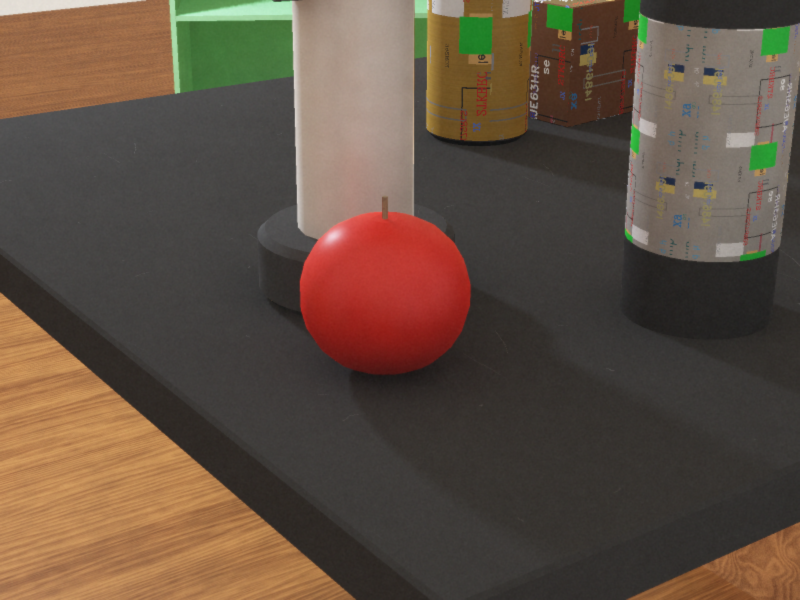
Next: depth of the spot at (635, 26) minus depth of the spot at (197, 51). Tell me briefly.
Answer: Roughly -1.423m.
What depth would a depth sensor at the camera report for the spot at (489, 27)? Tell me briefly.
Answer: The spot at (489, 27) sits about 0.953m away.
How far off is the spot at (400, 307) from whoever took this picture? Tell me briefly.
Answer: Approximately 0.590m.
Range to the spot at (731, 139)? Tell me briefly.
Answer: Close to 0.631m.
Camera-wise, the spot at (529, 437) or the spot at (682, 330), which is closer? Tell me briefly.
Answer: I'd say the spot at (529, 437).
